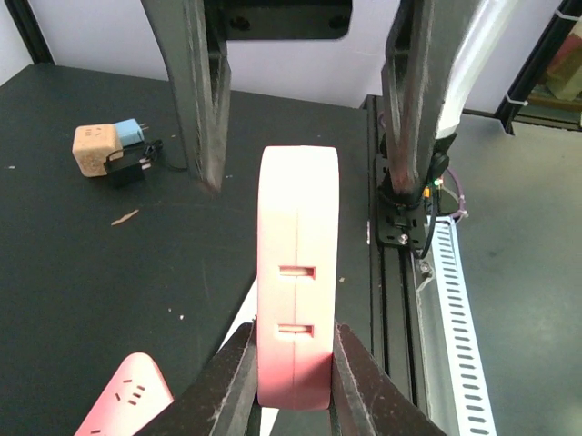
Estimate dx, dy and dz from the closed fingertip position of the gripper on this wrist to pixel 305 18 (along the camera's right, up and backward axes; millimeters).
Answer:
(5, 114, -47)

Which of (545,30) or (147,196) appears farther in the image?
(545,30)

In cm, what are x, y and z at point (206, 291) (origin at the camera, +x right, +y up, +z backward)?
(-10.5, -8.7, -44.2)

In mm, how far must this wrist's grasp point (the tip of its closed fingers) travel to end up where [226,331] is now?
338

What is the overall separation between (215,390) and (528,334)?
1.640 feet

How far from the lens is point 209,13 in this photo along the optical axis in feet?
0.394

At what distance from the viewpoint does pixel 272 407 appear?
0.274 ft

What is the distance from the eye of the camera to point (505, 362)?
413 mm

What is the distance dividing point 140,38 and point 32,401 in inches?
26.70

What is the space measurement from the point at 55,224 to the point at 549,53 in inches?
34.51

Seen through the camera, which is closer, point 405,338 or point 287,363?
point 287,363

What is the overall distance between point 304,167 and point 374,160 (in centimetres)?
58.2

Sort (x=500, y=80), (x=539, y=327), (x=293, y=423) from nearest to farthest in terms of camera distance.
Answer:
(x=293, y=423)
(x=539, y=327)
(x=500, y=80)

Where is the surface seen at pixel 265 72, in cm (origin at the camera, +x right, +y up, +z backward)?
(-5.7, 31.4, -75.3)

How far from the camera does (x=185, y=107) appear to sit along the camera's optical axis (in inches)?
4.00

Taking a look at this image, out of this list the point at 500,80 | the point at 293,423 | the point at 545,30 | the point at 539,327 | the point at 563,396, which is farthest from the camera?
the point at 500,80

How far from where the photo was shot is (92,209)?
0.508m

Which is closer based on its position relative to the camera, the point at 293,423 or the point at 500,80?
the point at 293,423

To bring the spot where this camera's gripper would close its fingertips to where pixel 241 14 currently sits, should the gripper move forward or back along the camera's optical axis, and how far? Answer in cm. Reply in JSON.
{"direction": "forward", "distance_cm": 4.4}

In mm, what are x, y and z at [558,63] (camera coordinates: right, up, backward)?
(1771, 1047, -2345)

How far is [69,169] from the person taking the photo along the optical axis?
1.825 ft

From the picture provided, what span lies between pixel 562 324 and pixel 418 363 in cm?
21.0

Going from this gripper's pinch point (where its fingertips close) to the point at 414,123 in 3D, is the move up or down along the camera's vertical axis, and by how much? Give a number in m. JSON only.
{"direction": "up", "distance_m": 0.061}

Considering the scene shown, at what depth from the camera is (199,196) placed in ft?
1.778

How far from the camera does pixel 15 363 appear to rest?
0.368 metres

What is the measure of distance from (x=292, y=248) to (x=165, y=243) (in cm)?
44.1

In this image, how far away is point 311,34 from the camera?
0.152 metres
